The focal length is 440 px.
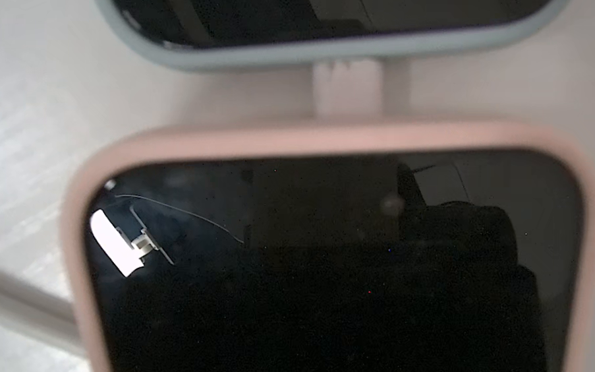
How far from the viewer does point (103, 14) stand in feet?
0.244

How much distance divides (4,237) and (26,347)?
22 millimetres

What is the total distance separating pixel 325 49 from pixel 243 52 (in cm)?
1.3

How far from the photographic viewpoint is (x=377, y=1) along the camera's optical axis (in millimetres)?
69

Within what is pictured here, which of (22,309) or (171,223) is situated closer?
(171,223)

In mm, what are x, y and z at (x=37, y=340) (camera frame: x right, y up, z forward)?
(-51, -29, 93)

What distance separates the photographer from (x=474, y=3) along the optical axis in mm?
68

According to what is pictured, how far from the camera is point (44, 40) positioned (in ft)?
0.264

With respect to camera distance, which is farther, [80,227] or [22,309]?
[22,309]

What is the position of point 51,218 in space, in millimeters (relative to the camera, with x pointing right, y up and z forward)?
(-44, -6, 87)

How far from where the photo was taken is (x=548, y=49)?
7.6 centimetres

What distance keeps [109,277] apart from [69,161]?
0.082 feet

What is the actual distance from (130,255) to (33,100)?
3.3 centimetres

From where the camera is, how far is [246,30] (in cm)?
7.1

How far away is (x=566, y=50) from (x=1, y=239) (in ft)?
0.352

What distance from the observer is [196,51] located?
0.237 ft

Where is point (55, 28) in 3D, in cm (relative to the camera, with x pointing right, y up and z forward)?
(-3.8, 2.3, 8.0)

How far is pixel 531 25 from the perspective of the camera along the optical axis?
6.9 cm

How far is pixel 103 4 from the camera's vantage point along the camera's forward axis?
73 mm

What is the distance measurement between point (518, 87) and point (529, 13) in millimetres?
13
